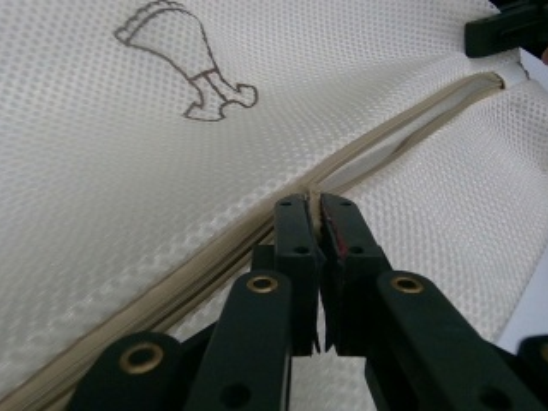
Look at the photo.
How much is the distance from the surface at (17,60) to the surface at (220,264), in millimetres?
135 millimetres

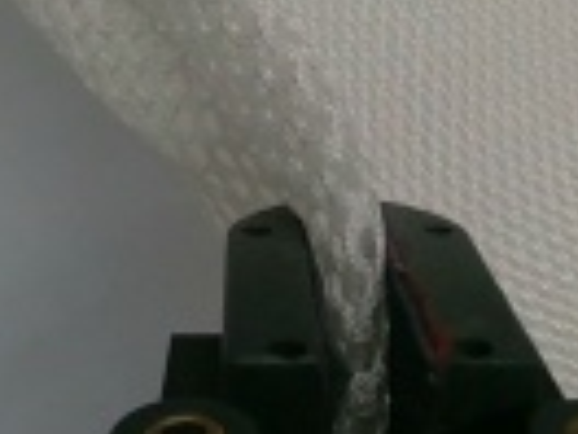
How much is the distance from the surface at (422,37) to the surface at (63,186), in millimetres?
76 millimetres

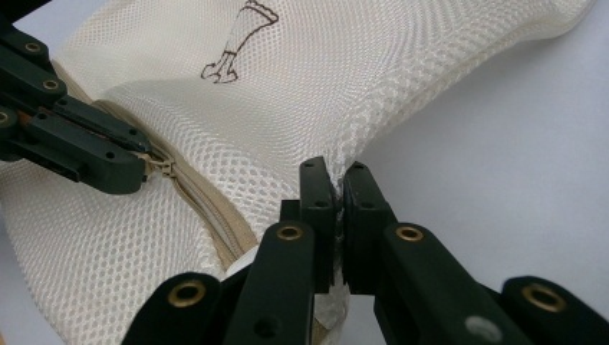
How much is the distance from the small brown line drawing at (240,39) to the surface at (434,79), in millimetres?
167 millimetres

